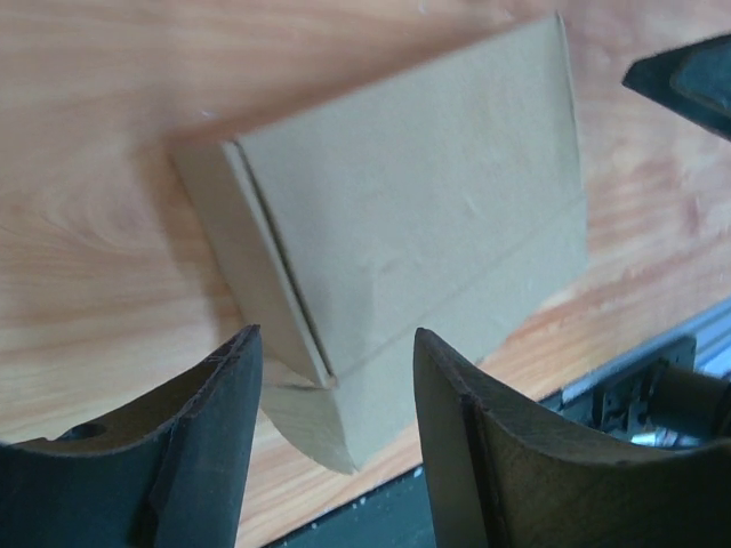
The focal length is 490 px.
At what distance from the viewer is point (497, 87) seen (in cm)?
20.9

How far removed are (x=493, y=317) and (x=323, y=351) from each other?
0.302 feet

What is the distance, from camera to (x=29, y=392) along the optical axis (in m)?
0.16

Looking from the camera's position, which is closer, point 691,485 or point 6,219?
point 691,485

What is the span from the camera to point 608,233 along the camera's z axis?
1.315 ft

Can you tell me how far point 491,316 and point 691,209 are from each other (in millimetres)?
395

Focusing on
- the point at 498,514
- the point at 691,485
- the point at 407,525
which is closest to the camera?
the point at 691,485

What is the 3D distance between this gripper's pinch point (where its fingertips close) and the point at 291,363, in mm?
42

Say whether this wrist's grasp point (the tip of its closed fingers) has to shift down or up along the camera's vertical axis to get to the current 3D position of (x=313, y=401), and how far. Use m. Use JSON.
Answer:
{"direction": "down", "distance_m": 0.029}

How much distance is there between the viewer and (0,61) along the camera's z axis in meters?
0.14

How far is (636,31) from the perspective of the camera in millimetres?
383

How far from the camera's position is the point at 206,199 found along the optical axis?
174 millimetres

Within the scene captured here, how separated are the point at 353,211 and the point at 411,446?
175 millimetres

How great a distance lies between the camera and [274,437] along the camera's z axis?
0.23m

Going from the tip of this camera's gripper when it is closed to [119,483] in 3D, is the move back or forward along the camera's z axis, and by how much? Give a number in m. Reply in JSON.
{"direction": "back", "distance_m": 0.098}

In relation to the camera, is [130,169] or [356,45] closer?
[130,169]

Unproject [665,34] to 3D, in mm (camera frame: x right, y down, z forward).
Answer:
(244, -195, 412)

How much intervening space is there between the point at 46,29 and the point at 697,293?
61.8 centimetres

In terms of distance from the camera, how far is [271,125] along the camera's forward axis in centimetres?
15.1

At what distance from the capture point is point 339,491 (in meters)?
0.26

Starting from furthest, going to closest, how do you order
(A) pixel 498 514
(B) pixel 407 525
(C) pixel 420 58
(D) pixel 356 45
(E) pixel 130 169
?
(B) pixel 407 525 → (C) pixel 420 58 → (D) pixel 356 45 → (E) pixel 130 169 → (A) pixel 498 514

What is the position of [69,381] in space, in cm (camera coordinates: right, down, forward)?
(-10.5, 3.8, 16.9)

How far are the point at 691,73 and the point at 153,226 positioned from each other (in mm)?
215

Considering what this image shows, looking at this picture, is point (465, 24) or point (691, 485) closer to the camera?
point (691, 485)

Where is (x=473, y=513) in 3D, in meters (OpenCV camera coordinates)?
(0.018, 0.040, 0.083)

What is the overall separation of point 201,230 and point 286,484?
0.427 ft

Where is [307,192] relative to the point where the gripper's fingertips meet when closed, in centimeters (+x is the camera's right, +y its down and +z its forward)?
(-1.0, -4.5, 0.9)
